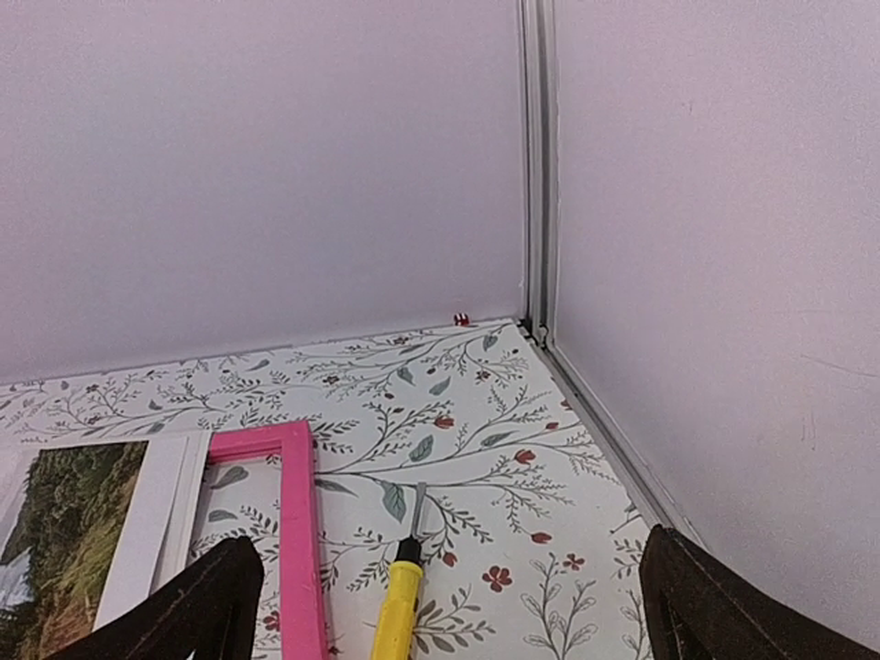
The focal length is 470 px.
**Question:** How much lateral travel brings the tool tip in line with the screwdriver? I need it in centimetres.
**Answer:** 2.5 cm to the left

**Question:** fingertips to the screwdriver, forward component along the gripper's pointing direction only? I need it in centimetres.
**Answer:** 4.7 cm

